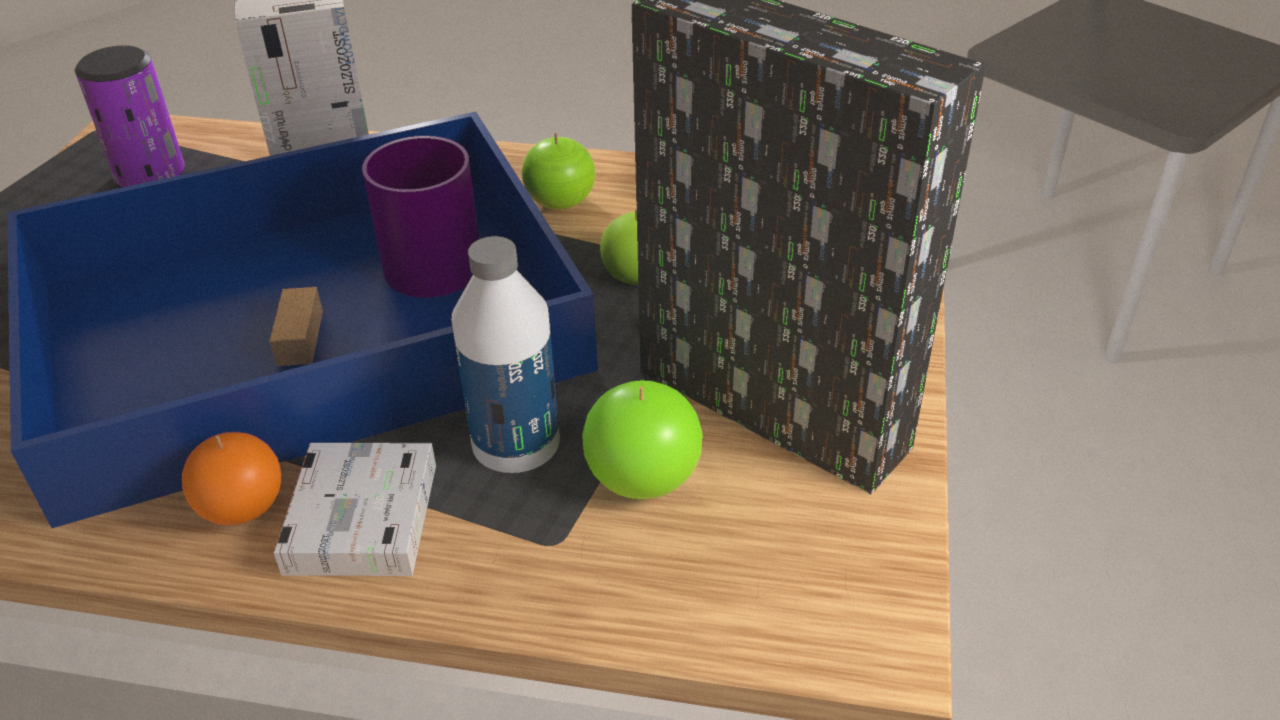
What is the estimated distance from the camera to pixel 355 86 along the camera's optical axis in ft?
3.572

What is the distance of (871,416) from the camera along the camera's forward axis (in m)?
0.762

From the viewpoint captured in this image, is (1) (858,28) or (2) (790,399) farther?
(2) (790,399)

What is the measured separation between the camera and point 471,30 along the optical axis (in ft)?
10.410

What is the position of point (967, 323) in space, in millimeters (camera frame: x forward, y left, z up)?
(2187, -614, 68)

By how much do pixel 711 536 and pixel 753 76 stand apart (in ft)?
0.988

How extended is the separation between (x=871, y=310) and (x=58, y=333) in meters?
0.660

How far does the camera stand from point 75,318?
37.99 inches

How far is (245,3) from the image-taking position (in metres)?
1.048

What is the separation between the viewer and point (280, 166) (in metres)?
1.019

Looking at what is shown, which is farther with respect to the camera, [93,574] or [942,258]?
[93,574]

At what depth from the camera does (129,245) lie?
1.008m

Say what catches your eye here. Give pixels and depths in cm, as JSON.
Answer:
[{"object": "can", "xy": [130, 114], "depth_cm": 106.2}]

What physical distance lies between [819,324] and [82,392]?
1.854 ft

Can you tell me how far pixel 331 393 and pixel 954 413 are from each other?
4.619 ft

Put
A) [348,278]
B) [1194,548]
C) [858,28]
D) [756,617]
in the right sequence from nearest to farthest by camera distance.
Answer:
[858,28] < [756,617] < [348,278] < [1194,548]

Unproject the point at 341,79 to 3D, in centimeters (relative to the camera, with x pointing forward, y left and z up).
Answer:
(108.1, 27.7, 26.0)

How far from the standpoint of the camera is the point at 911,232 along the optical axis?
0.661m
